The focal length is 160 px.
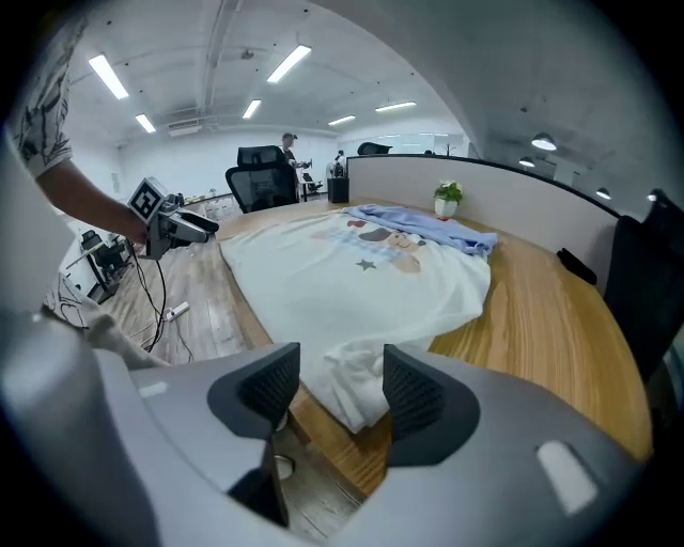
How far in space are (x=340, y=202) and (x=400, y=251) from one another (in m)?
0.570

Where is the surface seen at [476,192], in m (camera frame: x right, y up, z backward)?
(0.535, 0.297, -0.499)

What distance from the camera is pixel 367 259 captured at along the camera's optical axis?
0.859 feet

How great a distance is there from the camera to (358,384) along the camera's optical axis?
0.349 feet

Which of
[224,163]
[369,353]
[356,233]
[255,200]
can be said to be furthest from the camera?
[224,163]

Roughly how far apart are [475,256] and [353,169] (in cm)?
89.3

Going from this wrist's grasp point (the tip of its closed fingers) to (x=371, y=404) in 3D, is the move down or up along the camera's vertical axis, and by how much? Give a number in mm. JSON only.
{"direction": "down", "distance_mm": 44}

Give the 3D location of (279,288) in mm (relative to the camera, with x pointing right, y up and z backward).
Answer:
(-81, -28, -200)

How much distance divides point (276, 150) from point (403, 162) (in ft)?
3.060

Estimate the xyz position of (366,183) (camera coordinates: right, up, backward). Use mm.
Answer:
(143, 495, -879)

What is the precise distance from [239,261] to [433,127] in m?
5.901

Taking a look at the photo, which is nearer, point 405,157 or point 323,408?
point 323,408

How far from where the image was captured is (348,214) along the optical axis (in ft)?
1.685

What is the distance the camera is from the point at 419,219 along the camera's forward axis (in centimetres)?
41.8

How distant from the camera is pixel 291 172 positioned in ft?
3.735

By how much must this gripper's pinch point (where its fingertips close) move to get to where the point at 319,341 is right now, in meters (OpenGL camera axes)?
(-0.014, -0.014, -0.032)

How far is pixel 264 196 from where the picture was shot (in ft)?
3.412

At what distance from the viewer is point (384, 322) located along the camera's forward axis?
0.156m

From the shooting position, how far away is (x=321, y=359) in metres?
0.123

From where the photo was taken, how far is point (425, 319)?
0.154 metres

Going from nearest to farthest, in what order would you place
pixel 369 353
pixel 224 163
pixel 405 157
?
pixel 369 353 → pixel 405 157 → pixel 224 163

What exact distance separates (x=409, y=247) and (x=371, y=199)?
653 mm

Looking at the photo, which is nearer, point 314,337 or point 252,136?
point 314,337

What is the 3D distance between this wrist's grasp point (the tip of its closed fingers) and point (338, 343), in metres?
0.034

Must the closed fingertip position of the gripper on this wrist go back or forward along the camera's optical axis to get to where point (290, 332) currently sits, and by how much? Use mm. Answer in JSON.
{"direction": "forward", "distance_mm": 39}

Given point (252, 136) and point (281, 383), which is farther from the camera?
point (252, 136)

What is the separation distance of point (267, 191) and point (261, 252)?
3.291 feet
